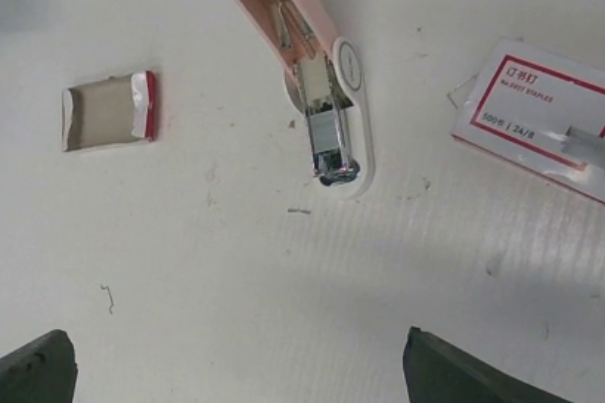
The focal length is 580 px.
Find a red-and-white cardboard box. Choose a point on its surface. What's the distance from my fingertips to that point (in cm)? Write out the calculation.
Where the fingertips would meet: pixel (240, 343), depth: about 14.9 cm
Red-and-white cardboard box: pixel (592, 130), depth: about 19.2 cm
Forward = object depth - fingertip depth = 19.2 - 14.9 = 4.3 cm
Right of the fingertips: about 11.9 cm
Down from the fingertips: about -6.7 cm
Total distance = sqrt(forward^2 + right^2 + down^2) = sqrt(4.3^2 + 11.9^2 + (-6.7)^2) = 14.3 cm
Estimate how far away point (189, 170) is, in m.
0.310
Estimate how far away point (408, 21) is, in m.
0.239
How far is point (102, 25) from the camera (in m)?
0.345
